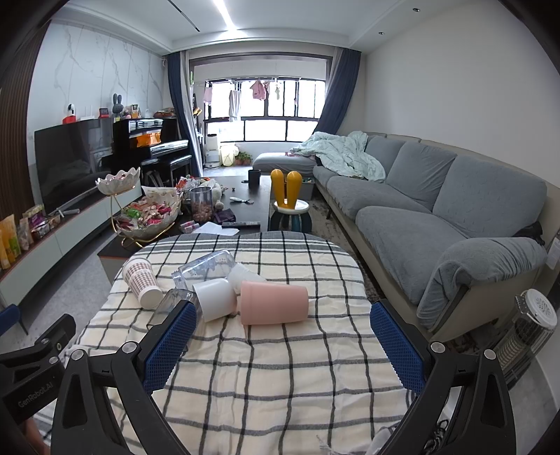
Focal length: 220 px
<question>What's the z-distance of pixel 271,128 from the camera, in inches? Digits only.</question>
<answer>169.1</answer>
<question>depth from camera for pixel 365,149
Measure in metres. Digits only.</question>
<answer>2.342</answer>
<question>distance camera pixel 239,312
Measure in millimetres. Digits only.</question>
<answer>364</answer>
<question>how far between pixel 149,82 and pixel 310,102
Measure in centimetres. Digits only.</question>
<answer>321.3</answer>
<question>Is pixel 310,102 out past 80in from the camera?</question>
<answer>yep</answer>
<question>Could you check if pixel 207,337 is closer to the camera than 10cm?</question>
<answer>nope</answer>
